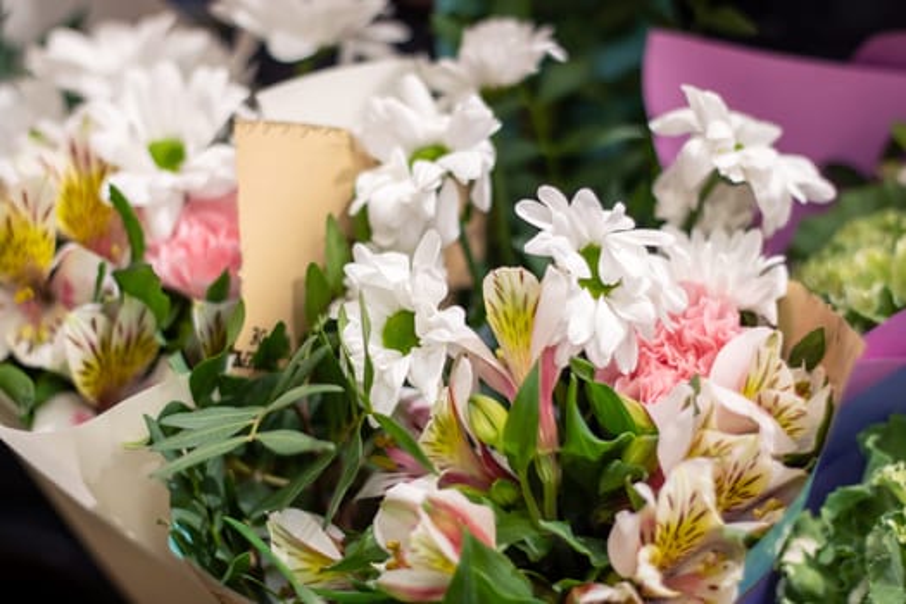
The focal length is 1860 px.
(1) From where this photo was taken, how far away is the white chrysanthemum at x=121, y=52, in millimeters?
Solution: around 789mm
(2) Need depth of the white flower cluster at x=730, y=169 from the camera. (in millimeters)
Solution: around 660mm
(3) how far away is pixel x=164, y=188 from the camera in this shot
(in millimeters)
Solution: around 695mm
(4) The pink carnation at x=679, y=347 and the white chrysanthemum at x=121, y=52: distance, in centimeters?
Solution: around 29.7cm
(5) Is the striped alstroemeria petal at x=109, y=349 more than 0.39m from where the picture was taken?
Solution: yes
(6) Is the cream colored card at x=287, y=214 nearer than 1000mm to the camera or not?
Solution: yes
